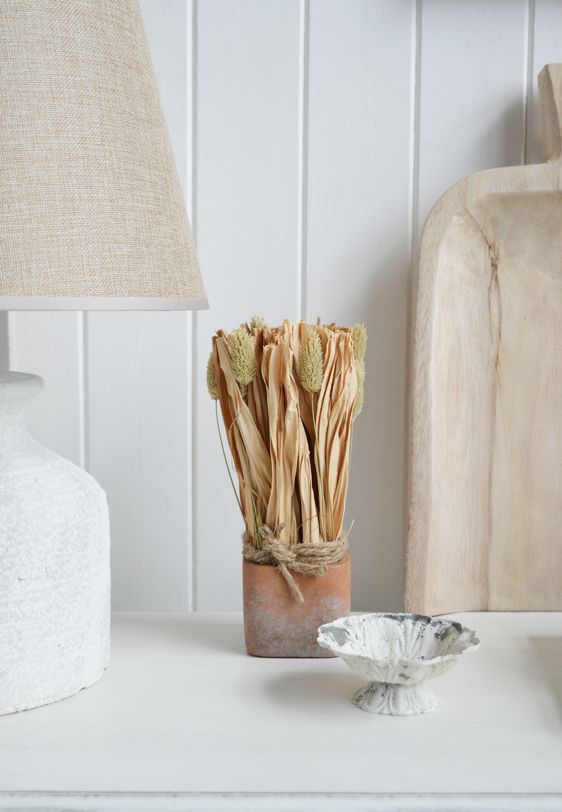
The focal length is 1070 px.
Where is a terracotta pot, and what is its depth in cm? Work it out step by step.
Position in the image: (289, 615)
Endpoints: (243, 627), (350, 586)
Size in pixels = sqrt((350 - 243)**2 + (627 - 586)**2) = 115 px
True size ~ 8.7 cm
Distance = focal length * true size / size in pixels = 1070 * 8.7 / 115 = 80.9 cm
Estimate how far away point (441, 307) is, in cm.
92.5
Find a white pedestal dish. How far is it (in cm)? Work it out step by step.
Position in the image: (396, 658)
Endpoints: (320, 645), (473, 650)
Size in pixels = sqrt((473 - 320)**2 + (650 - 645)**2) = 153 px
True size ~ 10.9 cm
Distance = focal length * true size / size in pixels = 1070 * 10.9 / 153 = 76.2 cm
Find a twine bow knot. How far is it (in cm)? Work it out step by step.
Position in the image: (293, 555)
Endpoints: (243, 548), (339, 560)
Size in pixels = sqrt((339 - 243)**2 + (560 - 548)**2) = 97 px
True size ~ 7.3 cm
Distance = focal length * true size / size in pixels = 1070 * 7.3 / 97 = 80.5 cm
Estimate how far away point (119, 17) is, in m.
0.694
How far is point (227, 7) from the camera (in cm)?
94.6
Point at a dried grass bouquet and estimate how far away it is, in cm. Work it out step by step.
Position in the image: (290, 435)
Endpoints: (285, 321), (297, 598)
Size in pixels = sqrt((297 - 285)**2 + (598 - 321)**2) = 277 px
True size ~ 21.1 cm
Distance = focal length * true size / size in pixels = 1070 * 21.1 / 277 = 81.5 cm
